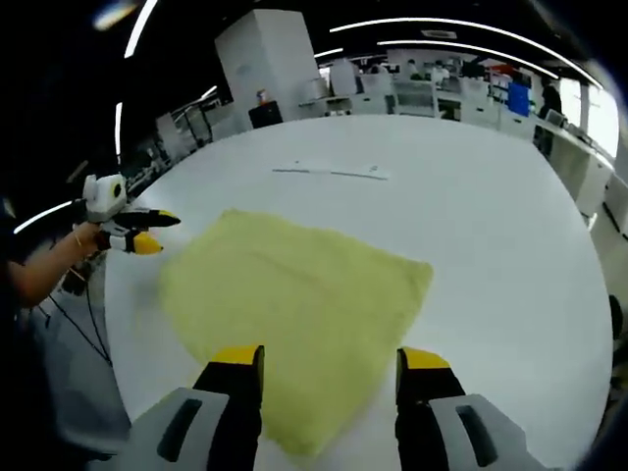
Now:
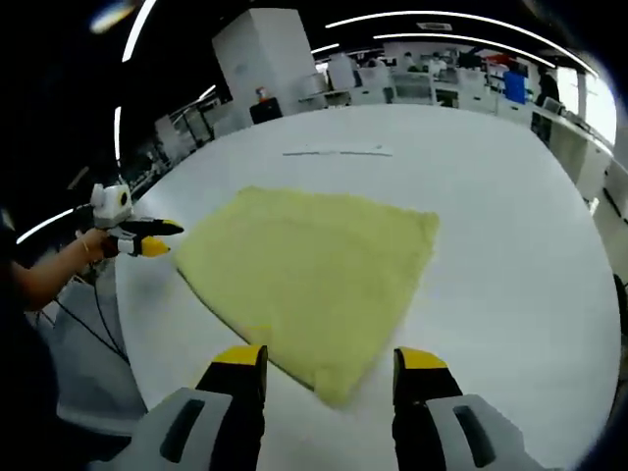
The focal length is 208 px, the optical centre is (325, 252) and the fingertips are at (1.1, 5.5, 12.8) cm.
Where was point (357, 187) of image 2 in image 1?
[346, 221]
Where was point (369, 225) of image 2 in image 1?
[353, 273]
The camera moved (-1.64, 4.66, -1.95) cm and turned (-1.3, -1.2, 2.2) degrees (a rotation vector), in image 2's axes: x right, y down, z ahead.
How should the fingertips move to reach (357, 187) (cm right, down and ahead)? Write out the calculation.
In image 1: (346, 221)
Lens distortion: too large to triangulate
Estimated depth ≈ 30.3 cm
Right of the camera ≈ 4.8 cm
Down from the camera ≈ -9.9 cm
From the fingertips = (right, down, depth) − fingertips = (4.8, -9.9, 30.3) − (1.1, 5.5, 12.8) = (3.7, -15.4, 17.5) cm
Would the fingertips close on that exact spot? no
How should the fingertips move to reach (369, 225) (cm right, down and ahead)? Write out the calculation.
In image 1: (353, 273)
Lens distortion: small
Without the rotation = (353, 273) rotated by (1.3, 1.2, -2.2) degrees = (358, 267)
Parallax in y = 267 − 225 = 42 px
Pixels from centre = 267 − 252 = 15 px
Depth = (focal length × move down − pixels from centre × move ahead) / parallax = (208 × 4.66 − 15 × (-1.95)) / 42 = (969.28 − (-29.25)) / 42 = 998.53 / 42 = 23.8 cm
Right of the camera = (x − centre x) × depth / focal length = (369 − 325) × 23.8 / 208 = 5.0 cm
Down from the camera = (y − centre y) × depth / focal length = (225 − 252) × 23.8 / 208 = -3.1 cm
From the fingertips = (right, down, depth) − fingertips = (5.0, -3.1, 23.8) − (1.1, 5.5, 12.8) = (3.9, -8.6, 11.0) cm
Would the fingertips close on that exact spot? no
